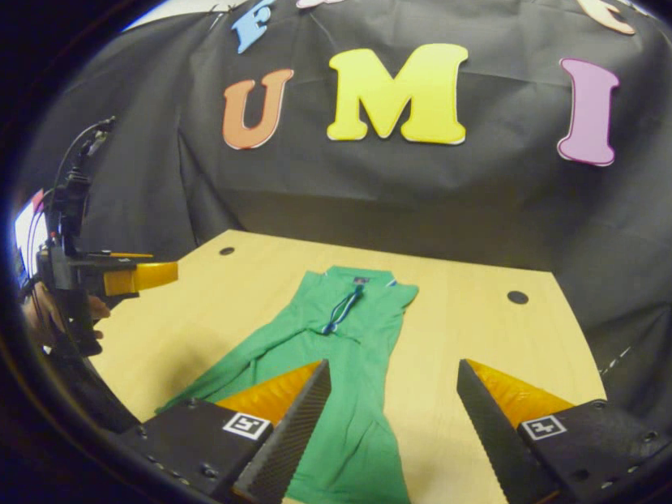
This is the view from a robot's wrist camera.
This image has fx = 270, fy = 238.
Q: Depth to the wooden table at x=460, y=343, please. No need to be exact.
A: 0.39 meters
Q: I want to know how far the green polo shirt at x=345, y=359 is from the camera. No need to be exact.
A: 0.39 meters
Q: At what distance from the camera does point x=330, y=65 appear? No need to be exact.
A: 0.53 meters
